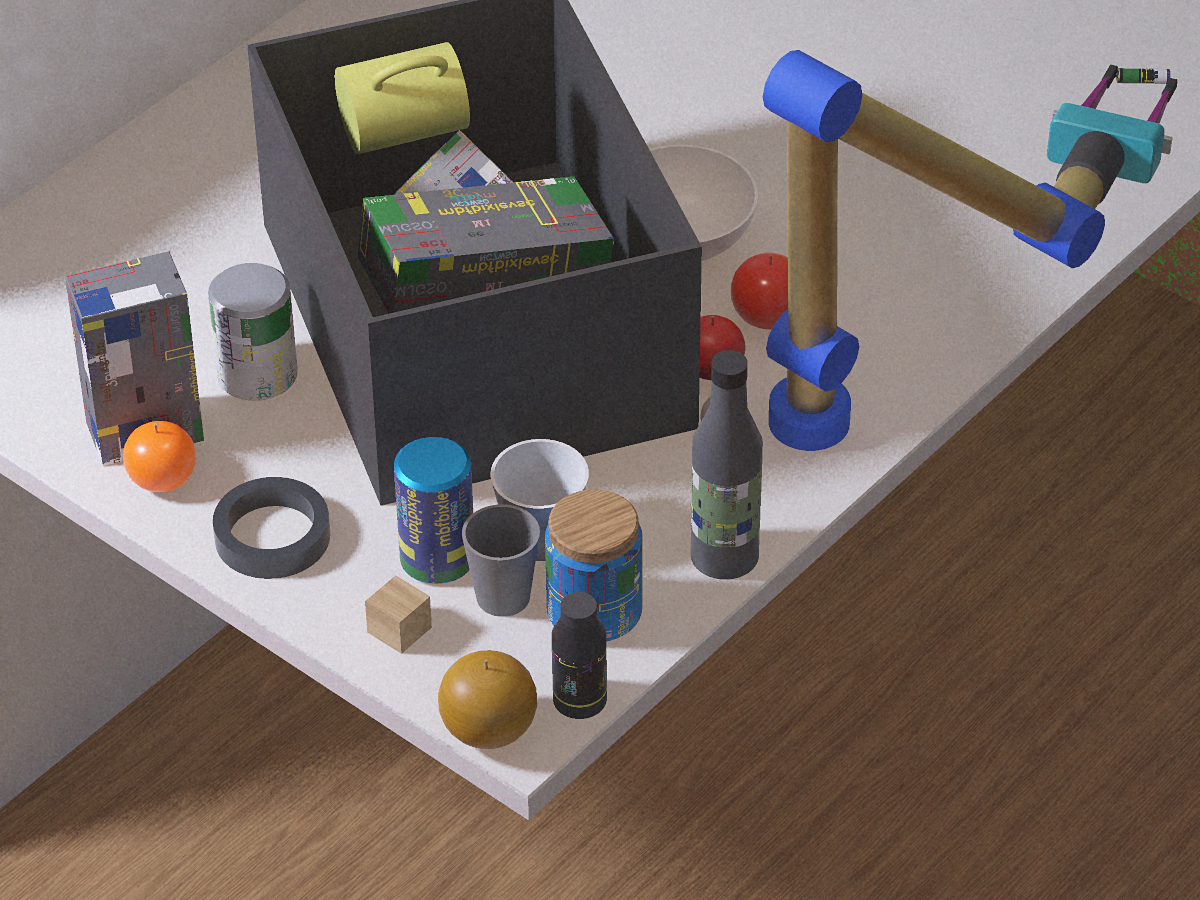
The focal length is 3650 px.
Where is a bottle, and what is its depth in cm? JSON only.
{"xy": [726, 476], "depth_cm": 308.5}
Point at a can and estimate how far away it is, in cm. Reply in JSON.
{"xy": [253, 331], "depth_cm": 327.2}
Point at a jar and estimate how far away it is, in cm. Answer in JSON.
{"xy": [596, 557], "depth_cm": 304.5}
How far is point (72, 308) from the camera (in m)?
3.20
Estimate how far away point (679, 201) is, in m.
3.52
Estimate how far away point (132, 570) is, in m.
4.00
